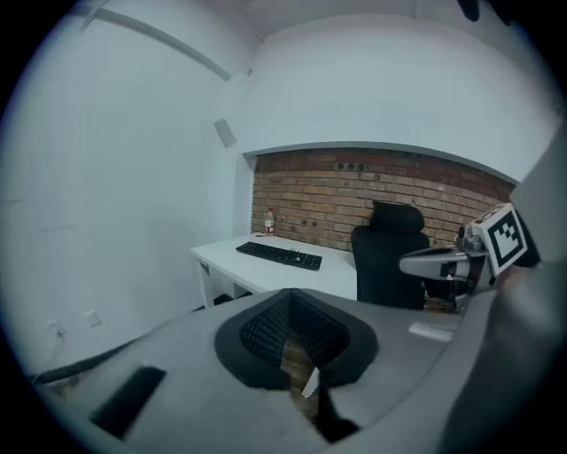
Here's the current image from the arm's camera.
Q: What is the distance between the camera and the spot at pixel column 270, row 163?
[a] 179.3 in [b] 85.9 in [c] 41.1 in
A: c
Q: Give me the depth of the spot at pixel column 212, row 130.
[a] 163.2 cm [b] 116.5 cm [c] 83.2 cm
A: c
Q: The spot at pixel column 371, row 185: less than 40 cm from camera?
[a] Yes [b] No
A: b
